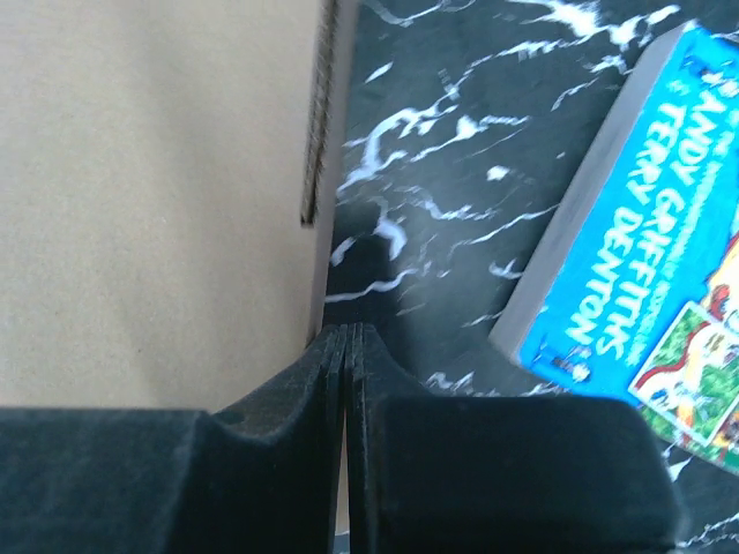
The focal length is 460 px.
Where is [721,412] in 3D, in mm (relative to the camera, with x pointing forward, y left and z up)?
(161, -126, -47)

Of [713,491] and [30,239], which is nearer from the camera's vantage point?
[30,239]

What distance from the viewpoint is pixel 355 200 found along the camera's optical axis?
177 mm

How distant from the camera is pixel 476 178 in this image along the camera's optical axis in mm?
177

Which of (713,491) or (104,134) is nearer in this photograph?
(104,134)

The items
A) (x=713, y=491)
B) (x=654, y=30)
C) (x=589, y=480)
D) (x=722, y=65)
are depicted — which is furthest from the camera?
(x=713, y=491)

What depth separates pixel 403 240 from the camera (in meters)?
0.179

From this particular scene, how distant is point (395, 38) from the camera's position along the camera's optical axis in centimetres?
17.0

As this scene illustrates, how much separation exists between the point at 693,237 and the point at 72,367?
9.31 inches

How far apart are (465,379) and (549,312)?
0.160ft

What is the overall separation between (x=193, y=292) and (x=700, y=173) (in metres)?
0.189

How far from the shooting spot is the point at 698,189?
0.506 feet

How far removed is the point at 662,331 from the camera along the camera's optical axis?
0.158 m

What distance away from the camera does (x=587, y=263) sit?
0.154 m

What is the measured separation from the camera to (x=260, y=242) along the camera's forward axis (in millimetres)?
177

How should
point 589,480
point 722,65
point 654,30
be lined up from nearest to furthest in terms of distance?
point 589,480
point 722,65
point 654,30

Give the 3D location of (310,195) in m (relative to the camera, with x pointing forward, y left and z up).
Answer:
(0.176, 0.023, 0.033)

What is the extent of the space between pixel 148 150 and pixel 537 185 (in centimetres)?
15.1

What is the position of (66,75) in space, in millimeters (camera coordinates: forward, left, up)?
(166, 113, 76)

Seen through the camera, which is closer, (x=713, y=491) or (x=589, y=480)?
(x=589, y=480)

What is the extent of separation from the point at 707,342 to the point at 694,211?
0.152 ft

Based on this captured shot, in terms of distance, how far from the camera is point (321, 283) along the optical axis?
0.591ft

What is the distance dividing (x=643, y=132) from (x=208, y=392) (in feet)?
0.612
